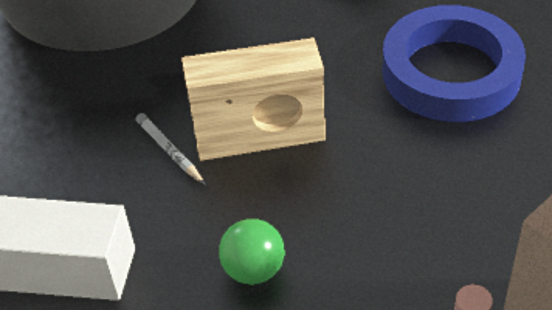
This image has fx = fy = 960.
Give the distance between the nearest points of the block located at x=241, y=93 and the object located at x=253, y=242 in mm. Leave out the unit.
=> 87
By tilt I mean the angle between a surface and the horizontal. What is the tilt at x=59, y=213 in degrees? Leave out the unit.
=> 0
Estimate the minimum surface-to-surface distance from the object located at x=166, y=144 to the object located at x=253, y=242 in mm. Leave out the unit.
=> 63
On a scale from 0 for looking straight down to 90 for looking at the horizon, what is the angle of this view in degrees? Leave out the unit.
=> 43
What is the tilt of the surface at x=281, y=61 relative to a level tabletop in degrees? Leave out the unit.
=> 0
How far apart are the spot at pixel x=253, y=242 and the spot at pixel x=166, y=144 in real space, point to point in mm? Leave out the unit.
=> 143
